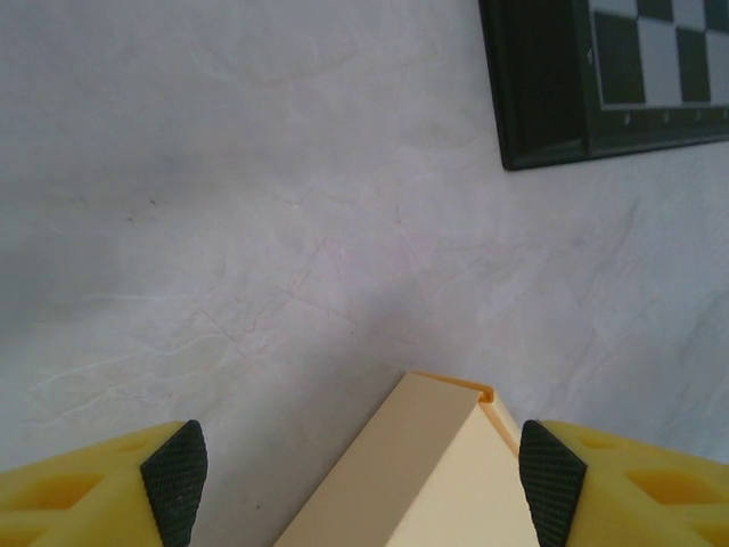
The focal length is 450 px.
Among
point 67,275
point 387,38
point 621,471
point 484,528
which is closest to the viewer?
point 621,471

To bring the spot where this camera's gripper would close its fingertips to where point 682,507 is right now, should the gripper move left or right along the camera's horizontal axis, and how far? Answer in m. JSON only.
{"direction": "right", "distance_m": 0.042}

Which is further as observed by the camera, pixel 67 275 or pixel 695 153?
pixel 695 153

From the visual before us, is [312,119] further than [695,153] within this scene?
No

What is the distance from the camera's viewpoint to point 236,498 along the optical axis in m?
0.14

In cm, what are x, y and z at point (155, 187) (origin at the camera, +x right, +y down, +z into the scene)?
(-5.9, -2.6, 13.0)

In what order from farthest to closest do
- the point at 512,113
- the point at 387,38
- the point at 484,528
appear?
1. the point at 512,113
2. the point at 387,38
3. the point at 484,528

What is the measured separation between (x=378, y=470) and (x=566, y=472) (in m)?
0.09

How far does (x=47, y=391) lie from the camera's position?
116 millimetres

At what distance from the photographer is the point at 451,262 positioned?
0.642 feet

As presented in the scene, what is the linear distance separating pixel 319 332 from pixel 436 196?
78mm

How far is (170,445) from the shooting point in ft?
0.26

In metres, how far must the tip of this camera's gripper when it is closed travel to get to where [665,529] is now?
0.05

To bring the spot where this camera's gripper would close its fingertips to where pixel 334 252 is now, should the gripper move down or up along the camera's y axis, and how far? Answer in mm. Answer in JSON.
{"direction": "up", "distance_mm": 43}

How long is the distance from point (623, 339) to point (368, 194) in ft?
0.68

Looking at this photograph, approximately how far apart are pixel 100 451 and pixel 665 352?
352 mm

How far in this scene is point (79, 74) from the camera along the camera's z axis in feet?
0.39

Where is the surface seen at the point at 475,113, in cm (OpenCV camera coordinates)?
(5.4, -7.4, 20.5)

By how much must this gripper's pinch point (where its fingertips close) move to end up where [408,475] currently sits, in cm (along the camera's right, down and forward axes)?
(1.5, 2.7, 4.6)

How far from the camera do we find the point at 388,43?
0.18 m

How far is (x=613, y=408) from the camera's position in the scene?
0.891 feet

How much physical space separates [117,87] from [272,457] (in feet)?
0.41

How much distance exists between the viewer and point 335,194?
16.4 centimetres

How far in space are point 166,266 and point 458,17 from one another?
6.51 inches

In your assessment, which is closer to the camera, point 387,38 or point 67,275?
point 67,275

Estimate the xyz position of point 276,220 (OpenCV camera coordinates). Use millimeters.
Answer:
(-28, -18, 151)

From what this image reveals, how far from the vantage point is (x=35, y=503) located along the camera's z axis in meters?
0.07
